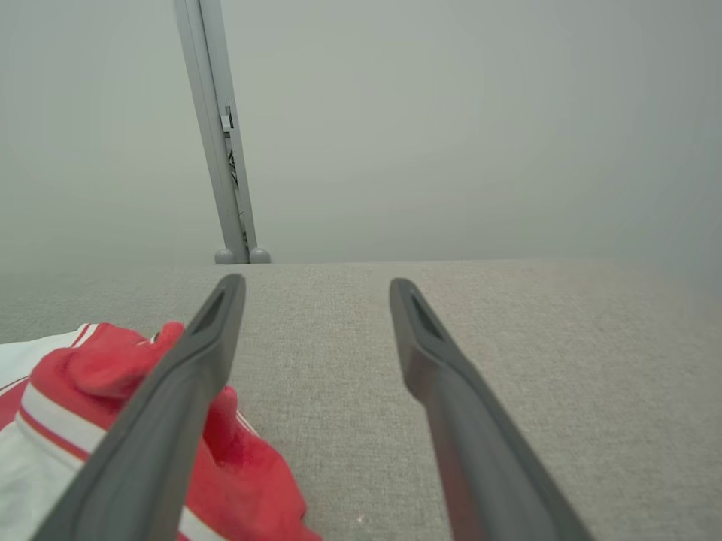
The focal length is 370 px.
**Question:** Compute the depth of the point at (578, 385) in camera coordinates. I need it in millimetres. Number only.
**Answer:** 256

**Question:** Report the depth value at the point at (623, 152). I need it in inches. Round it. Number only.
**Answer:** 24

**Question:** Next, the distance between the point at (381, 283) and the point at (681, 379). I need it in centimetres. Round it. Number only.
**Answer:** 23

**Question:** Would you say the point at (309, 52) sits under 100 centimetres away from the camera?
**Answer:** yes

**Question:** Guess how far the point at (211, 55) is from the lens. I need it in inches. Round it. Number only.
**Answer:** 21

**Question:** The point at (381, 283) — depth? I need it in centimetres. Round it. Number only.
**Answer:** 37

